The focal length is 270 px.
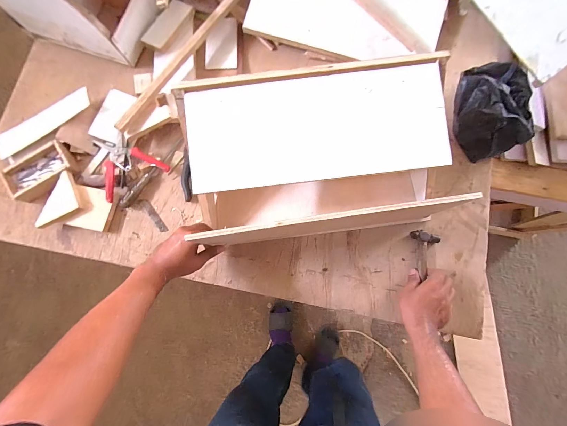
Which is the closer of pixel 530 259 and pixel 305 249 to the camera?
pixel 305 249

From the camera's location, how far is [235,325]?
4.135 feet

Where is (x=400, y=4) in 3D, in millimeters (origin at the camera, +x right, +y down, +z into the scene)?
(298, -529, 674)

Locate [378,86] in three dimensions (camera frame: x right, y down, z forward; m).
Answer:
(0.166, -0.220, 0.462)

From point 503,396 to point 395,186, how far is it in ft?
3.91

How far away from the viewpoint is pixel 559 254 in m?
1.24

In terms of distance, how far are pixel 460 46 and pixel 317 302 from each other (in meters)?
0.73

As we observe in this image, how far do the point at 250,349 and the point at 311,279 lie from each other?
33.23 inches

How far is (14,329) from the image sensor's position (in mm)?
1172

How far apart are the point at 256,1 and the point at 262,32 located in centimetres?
7.2

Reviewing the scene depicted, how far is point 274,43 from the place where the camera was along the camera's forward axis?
0.68 metres

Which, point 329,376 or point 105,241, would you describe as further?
point 329,376

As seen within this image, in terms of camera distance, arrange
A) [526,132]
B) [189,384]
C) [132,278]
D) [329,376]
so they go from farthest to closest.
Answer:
[189,384]
[329,376]
[526,132]
[132,278]

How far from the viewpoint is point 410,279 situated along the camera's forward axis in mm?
571

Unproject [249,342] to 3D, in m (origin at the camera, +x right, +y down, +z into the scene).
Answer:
(-0.162, 0.607, 1.249)

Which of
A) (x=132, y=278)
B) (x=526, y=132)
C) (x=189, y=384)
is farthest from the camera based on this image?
(x=189, y=384)

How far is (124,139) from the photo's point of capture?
610 mm

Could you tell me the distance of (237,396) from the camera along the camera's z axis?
0.71 m

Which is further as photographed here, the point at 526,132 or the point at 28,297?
the point at 28,297

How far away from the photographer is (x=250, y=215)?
2.039 feet

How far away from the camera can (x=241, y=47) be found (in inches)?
26.75

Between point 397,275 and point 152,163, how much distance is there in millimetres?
611

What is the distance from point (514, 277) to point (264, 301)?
3.849ft
